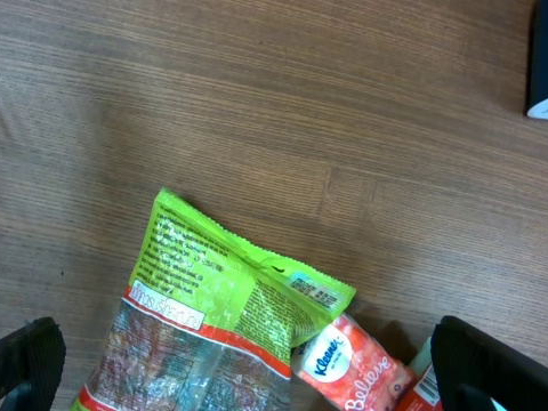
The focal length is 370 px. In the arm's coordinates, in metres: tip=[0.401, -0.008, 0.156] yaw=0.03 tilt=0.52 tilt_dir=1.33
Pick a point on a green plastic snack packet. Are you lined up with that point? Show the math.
Green plastic snack packet: pixel (227, 303)
Going straight down, the gripper lands at: (215, 271)
Offset right in the image ≈ 0.008 m
Offset up in the image ≈ -0.019 m
Image right, in the arm's axes = (cos(yaw), sin(yaw)) = (cos(0.03), sin(0.03)) = (1.000, 0.030)
Image up, in the arm's axes = (-sin(yaw), cos(yaw)) = (-0.030, 1.000)
Move = offset right × image right + offset up × image up = 0.008 × (1.000, 0.030) + (-0.019) × (-0.030, 1.000) = (0.009, -0.019) m
New position = tip + move = (0.401, -0.008) + (0.009, -0.019) = (0.410, -0.027) m
Distance to move = √(0.009² + (-0.019)²) = 0.021 m
Lined up (within 0.02 m)? 0.021 ≥ 0.02, so no
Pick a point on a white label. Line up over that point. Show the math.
White label: pixel (161, 304)
Going straight down, the gripper lands at: (215, 271)
Offset right in the image ≈ -0.032 m
Offset up in the image ≈ -0.021 m
Image right, in the arm's axes = (cos(yaw), sin(yaw)) = (cos(0.03), sin(0.03)) = (1.000, 0.030)
Image up, in the arm's axes = (-sin(yaw), cos(yaw)) = (-0.030, 1.000)
Move = offset right × image right + offset up × image up = -0.032 × (1.000, 0.030) + (-0.021) × (-0.030, 1.000) = (-0.031, -0.022) m
New position = tip + move = (0.401, -0.008) + (-0.031, -0.022) = (0.370, -0.030) m
Distance to move = √((-0.031)² + (-0.022)²) = 0.038 m
Lined up before the move (within 0.02 m)? 0.038 ≥ 0.02, so no
